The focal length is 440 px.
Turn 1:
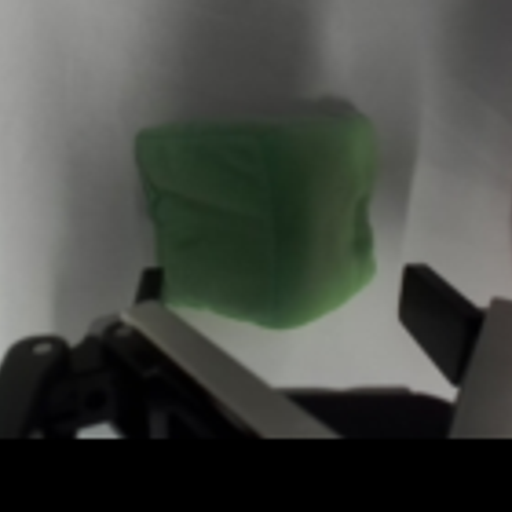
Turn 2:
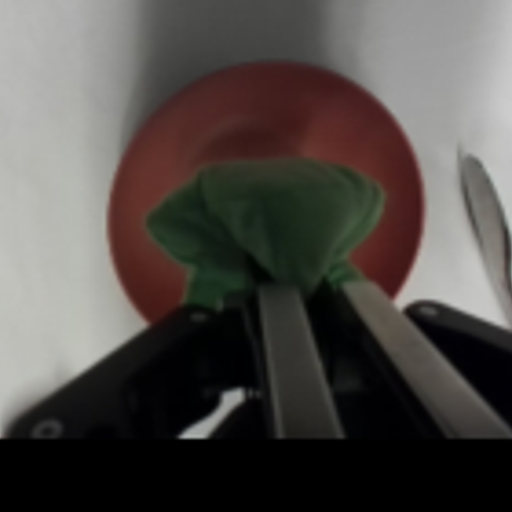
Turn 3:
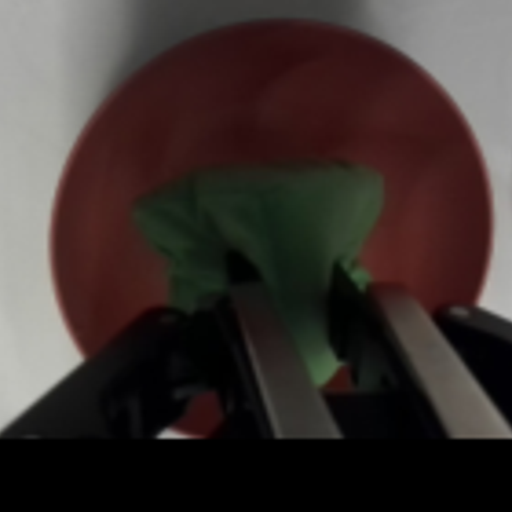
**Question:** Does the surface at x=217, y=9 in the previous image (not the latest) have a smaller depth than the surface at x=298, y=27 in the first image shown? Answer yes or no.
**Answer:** no

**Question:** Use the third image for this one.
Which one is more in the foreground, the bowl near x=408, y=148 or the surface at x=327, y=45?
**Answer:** surface at x=327, y=45

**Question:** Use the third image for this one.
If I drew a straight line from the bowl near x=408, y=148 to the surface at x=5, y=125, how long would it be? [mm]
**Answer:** 184

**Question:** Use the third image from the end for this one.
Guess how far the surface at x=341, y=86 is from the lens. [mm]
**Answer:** 187

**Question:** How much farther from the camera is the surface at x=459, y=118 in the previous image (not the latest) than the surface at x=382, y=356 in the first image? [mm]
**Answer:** 70

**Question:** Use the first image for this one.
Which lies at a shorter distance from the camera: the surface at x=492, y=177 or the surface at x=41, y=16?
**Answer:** surface at x=41, y=16

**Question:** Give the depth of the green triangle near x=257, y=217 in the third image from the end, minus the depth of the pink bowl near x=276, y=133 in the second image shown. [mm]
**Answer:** -109

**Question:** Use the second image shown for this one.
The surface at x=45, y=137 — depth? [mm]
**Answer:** 262

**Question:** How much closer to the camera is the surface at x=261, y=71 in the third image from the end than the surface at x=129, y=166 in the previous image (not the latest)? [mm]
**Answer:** 40

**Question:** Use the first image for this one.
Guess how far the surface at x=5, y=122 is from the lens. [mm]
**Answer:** 168

